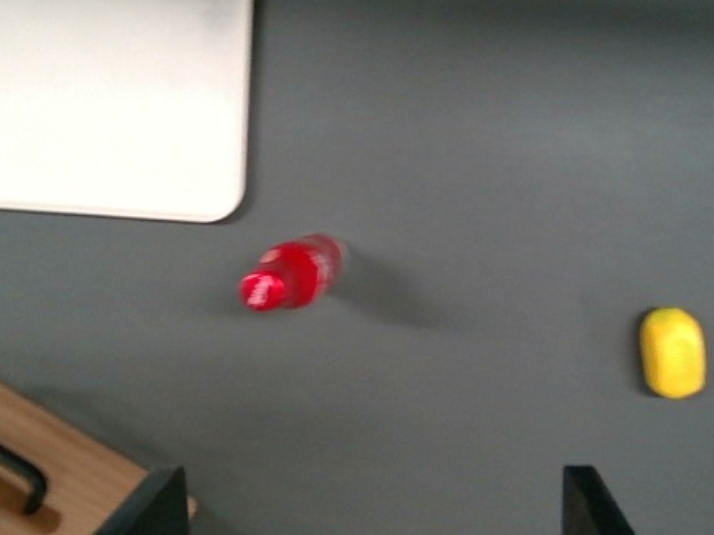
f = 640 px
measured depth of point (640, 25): 541 millimetres
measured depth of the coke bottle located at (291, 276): 448 millimetres
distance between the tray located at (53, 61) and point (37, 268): 196 millimetres
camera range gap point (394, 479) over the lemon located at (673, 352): 93 millimetres
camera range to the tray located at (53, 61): 612 millimetres
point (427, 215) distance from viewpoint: 584 millimetres
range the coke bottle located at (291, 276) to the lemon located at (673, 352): 330 millimetres
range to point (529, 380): 589 millimetres
